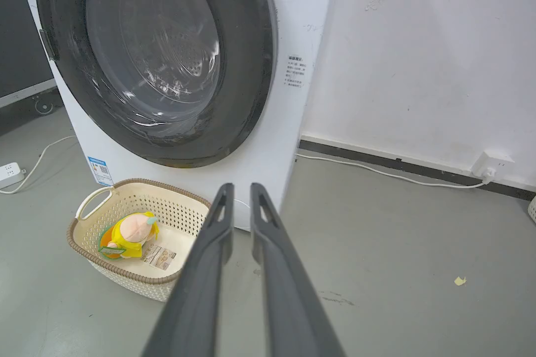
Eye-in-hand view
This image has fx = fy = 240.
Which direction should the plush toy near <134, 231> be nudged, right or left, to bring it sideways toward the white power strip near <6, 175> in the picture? left
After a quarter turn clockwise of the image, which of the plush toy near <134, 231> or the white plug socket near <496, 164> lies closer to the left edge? the plush toy
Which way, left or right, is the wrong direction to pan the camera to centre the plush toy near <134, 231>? right
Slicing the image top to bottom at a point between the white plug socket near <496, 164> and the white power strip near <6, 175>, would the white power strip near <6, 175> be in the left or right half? left
